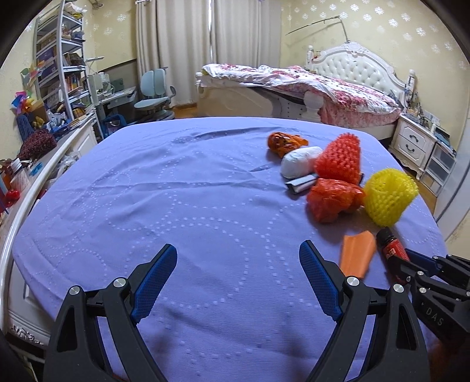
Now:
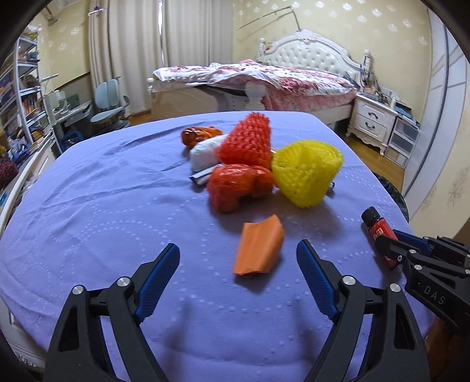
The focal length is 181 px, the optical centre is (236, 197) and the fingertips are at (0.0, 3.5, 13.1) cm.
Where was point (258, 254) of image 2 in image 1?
[358, 265]
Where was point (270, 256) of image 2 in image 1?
[366, 267]
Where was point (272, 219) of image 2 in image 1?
[366, 234]
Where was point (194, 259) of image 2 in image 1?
[299, 265]
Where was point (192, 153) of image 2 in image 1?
[288, 160]
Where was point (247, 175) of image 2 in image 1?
[351, 193]
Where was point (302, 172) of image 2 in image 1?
[392, 197]
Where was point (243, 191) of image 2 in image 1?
[346, 207]
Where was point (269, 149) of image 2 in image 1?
[359, 170]
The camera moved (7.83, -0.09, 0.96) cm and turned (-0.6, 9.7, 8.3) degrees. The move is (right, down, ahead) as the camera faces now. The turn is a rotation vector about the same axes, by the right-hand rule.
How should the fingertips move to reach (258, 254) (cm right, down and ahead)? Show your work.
In image 1: (358, 265)
Lens distortion: too large to triangulate
Estimated depth ≈ 13.4 cm
Right of the camera ≈ 1.8 cm
Down from the camera ≈ 4.4 cm
From the fingertips = (right, down, depth) − fingertips = (1.8, 4.4, 13.4) − (0.0, 3.5, 13.1) = (1.8, 0.9, 0.3) cm
Between the fingers? yes
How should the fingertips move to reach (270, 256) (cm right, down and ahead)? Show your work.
In image 1: (366, 267)
Lens distortion: too large to triangulate
Estimated depth ≈ 13.3 cm
Right of the camera ≈ 2.7 cm
Down from the camera ≈ 4.6 cm
From the fingertips = (right, down, depth) − fingertips = (2.7, 4.6, 13.3) − (0.0, 3.5, 13.1) = (2.7, 1.1, 0.2) cm
Between the fingers? maybe
